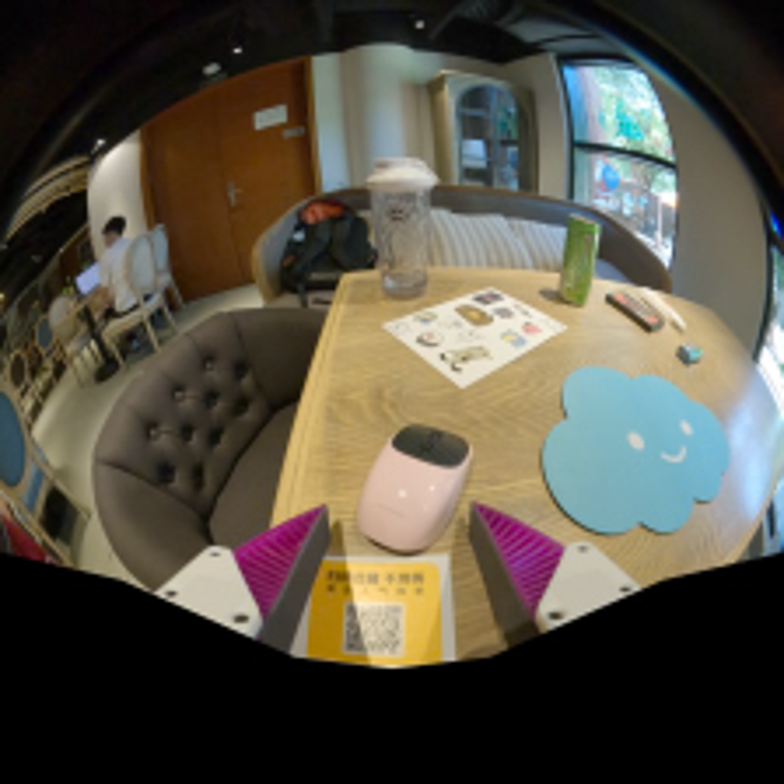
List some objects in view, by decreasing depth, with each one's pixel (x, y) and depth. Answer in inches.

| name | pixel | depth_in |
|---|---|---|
| striped sofa | [470, 225] | 45.2 |
| black backpack | [316, 257] | 42.7 |
| brown tufted armchair | [190, 456] | 18.5 |
| white sticker sheet | [470, 337] | 14.3 |
| green can | [582, 236] | 14.0 |
| clear plastic cup | [400, 187] | 13.0 |
| pink computer mouse | [411, 491] | 7.4 |
| yellow QR code card | [365, 610] | 6.0 |

